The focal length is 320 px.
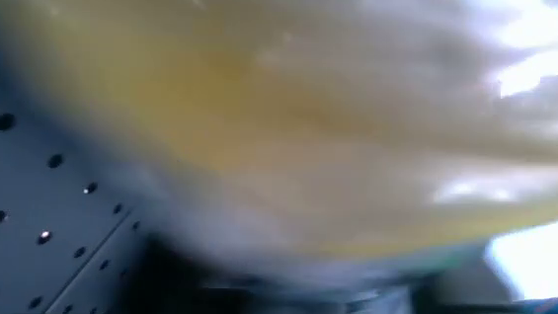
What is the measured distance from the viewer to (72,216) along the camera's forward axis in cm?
13.2

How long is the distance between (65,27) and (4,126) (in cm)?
3.5

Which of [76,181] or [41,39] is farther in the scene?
[76,181]

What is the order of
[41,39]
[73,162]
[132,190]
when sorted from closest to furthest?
[41,39] → [73,162] → [132,190]

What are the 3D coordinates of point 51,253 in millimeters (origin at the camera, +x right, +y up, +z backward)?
(-94, -40, -131)

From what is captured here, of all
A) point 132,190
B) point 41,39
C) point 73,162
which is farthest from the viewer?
point 132,190

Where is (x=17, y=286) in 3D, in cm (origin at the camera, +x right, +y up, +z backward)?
(-10.2, -5.1, -12.3)

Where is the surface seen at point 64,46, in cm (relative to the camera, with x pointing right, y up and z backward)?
(-6.6, 3.4, -9.8)

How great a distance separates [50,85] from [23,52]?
0.01m

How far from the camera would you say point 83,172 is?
0.415 feet

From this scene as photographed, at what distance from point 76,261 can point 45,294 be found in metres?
0.02

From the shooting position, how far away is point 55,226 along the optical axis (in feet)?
0.41

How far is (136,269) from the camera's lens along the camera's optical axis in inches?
7.81

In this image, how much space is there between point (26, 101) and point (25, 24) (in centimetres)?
2.2

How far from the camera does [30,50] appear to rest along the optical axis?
0.293 feet

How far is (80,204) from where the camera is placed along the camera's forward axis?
0.13m

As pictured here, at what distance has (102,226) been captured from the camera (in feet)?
0.50

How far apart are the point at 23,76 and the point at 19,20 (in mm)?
16

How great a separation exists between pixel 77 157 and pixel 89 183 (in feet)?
0.05

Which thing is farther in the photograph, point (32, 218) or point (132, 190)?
point (132, 190)

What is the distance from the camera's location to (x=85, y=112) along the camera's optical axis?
11.4cm

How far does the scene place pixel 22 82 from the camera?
0.09 metres

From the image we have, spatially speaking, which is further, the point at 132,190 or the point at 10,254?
the point at 132,190
